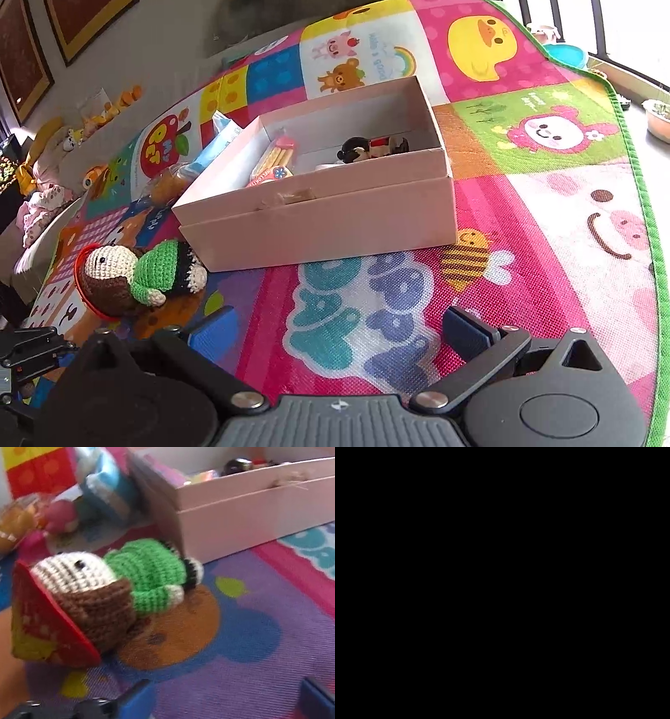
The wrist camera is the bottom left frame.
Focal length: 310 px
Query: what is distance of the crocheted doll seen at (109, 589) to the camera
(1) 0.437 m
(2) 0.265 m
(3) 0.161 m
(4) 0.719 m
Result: (3) 0.161 m
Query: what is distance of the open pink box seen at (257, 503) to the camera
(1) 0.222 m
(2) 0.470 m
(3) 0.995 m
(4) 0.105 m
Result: (1) 0.222 m
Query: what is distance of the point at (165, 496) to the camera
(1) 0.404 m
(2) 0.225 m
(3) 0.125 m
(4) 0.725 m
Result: (2) 0.225 m
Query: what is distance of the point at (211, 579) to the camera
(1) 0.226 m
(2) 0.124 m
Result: (1) 0.226 m
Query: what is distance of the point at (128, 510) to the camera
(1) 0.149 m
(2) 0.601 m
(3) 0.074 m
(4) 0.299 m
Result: (4) 0.299 m
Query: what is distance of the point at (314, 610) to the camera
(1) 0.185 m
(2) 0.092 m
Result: (1) 0.185 m
